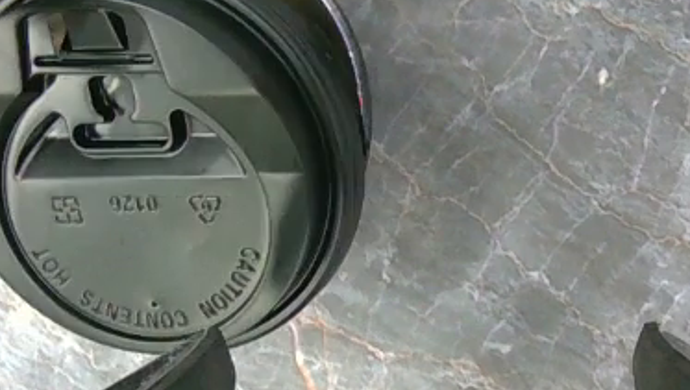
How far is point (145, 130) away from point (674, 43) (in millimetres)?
176

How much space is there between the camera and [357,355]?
0.890 ft

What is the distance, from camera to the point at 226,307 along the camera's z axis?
175 millimetres

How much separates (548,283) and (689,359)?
14.6 centimetres

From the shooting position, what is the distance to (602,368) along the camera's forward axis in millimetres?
261

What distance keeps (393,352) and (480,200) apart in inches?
2.34

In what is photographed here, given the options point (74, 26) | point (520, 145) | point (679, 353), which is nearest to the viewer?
point (679, 353)

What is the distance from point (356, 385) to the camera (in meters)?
0.272

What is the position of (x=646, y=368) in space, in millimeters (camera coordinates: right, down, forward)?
(54, 31, 137)

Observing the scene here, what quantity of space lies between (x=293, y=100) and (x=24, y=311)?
6.74 inches

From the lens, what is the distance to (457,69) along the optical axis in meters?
0.265

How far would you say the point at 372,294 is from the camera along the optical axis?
27.0 centimetres

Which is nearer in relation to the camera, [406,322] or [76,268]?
[76,268]

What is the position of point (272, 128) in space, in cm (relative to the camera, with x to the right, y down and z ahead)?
(-1.3, -1.2, 15.6)

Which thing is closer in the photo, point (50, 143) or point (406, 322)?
point (50, 143)

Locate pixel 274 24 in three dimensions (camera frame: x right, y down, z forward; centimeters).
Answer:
(-1.3, -3.2, 15.9)

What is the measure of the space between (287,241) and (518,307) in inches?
4.85

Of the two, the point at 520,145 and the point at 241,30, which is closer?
the point at 241,30

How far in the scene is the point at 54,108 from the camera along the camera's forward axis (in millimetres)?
167

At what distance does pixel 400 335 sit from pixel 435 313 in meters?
0.014

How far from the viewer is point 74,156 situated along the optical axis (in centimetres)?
17.2

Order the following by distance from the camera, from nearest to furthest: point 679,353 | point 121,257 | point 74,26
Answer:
point 679,353
point 74,26
point 121,257

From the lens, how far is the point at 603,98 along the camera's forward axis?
25.9 centimetres
